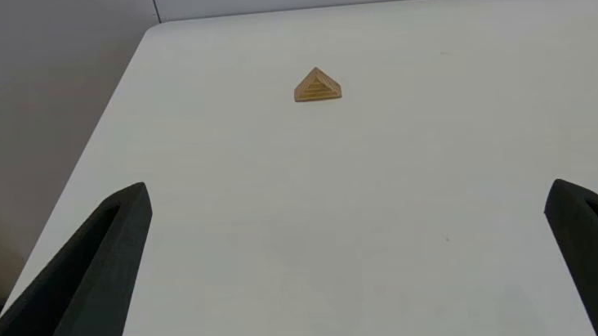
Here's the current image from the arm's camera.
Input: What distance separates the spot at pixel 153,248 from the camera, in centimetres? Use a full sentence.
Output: The depth of the spot at pixel 153,248 is 40.6 centimetres.
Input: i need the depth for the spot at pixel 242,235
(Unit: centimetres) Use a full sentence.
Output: The spot at pixel 242,235 sits 40.5 centimetres from the camera.
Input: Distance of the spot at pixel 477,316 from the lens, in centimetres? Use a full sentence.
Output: From the lens, the spot at pixel 477,316 is about 32.5 centimetres away.
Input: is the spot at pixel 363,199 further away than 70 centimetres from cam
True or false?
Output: false
